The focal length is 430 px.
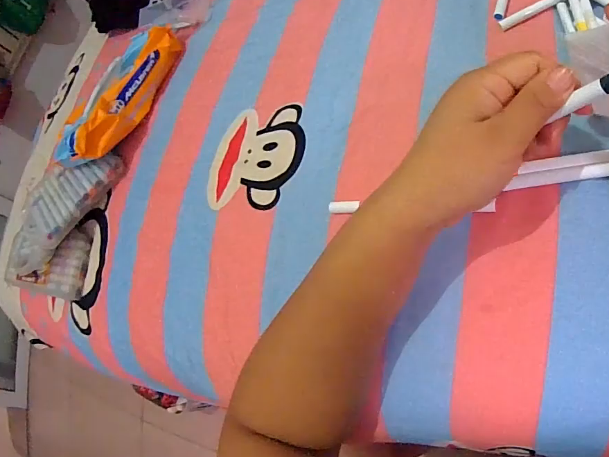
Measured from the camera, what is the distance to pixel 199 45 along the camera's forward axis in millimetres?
536

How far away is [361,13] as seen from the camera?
41.4 centimetres

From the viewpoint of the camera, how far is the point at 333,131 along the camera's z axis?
14.73 inches

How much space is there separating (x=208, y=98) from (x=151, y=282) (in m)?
0.210

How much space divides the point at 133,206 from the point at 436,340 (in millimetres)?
369

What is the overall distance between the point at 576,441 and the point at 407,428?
128 mm

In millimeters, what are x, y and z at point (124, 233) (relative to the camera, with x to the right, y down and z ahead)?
(-216, 3, 472)

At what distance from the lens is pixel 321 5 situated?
44.8cm

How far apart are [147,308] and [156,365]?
0.060 meters

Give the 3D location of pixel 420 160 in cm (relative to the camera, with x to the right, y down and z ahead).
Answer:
(5.8, -3.5, 21.0)

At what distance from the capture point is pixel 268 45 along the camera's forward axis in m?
0.461

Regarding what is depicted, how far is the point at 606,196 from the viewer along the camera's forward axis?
23.4 centimetres

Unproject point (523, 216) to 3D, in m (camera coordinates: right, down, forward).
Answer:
(0.147, -0.009, 0.261)

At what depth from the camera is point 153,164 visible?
0.480 m

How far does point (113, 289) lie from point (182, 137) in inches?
7.37

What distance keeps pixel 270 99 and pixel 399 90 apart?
0.449 feet

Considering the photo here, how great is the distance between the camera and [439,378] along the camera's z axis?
272mm

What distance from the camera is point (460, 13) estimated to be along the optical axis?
352mm
